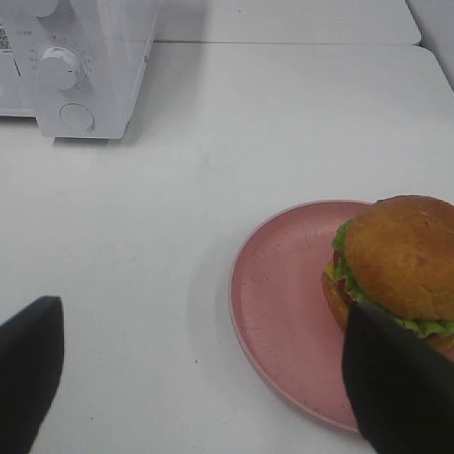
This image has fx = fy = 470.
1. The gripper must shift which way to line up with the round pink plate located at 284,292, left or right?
Right
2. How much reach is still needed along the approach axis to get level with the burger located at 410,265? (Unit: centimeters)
Approximately 16.4cm
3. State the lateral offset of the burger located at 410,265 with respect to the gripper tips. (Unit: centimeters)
Right by 13.1cm
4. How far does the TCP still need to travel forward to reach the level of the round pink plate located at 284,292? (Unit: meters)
Approximately 0.242m
